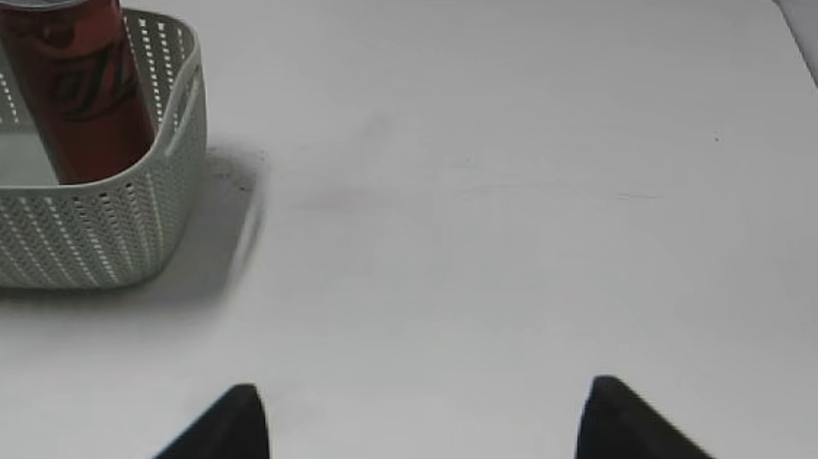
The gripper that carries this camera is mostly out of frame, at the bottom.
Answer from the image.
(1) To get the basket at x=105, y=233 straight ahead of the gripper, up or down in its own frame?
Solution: For pointing at the basket at x=105, y=233, the required vertical shift in the end effector's frame is down.
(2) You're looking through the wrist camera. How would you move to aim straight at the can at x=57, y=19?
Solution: In the plane perpendicular to the gripper's axis, the tool must move to align with the can at x=57, y=19 by 15 cm to the left and 5 cm up.
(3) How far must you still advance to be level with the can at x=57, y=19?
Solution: Along the gripper's pointing direction, the can at x=57, y=19 lies ahead of the fingertips by 23 cm.
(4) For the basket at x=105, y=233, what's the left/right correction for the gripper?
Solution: Taken left-right from the claw, the basket at x=105, y=233 is located 15 cm to the left.
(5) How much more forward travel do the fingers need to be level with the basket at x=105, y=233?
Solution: The forward distance from the fingertips along the approach axis to the basket at x=105, y=233 is 22 cm.
